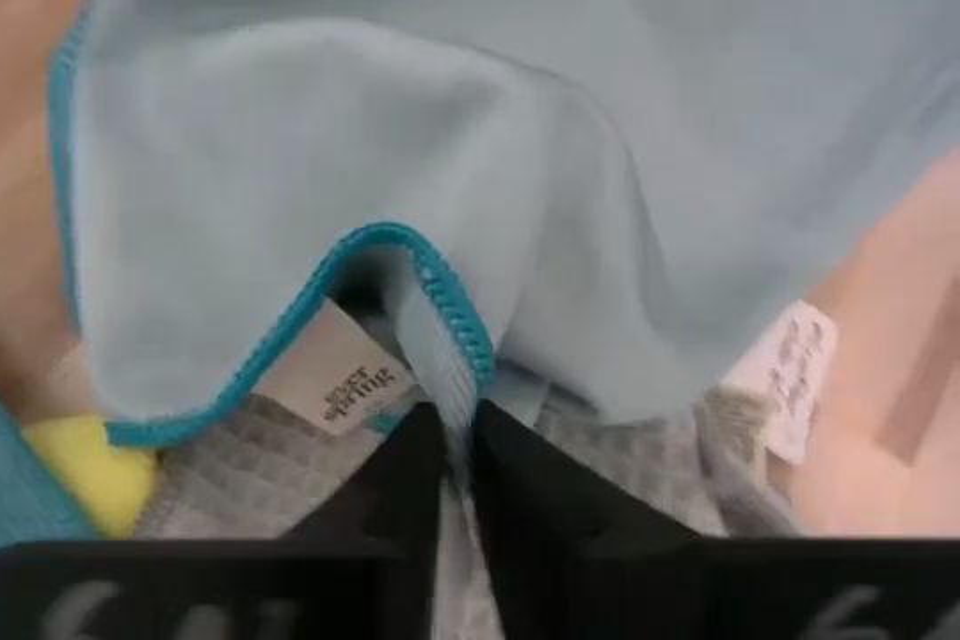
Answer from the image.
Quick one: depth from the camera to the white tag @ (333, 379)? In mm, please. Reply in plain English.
From the viewpoint of this photo, the white tag @ (333, 379) is 123 millimeters away.

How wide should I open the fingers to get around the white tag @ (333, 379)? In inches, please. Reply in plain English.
A grasp on the white tag @ (333, 379) requires a jaw opening of about 0.9 inches.

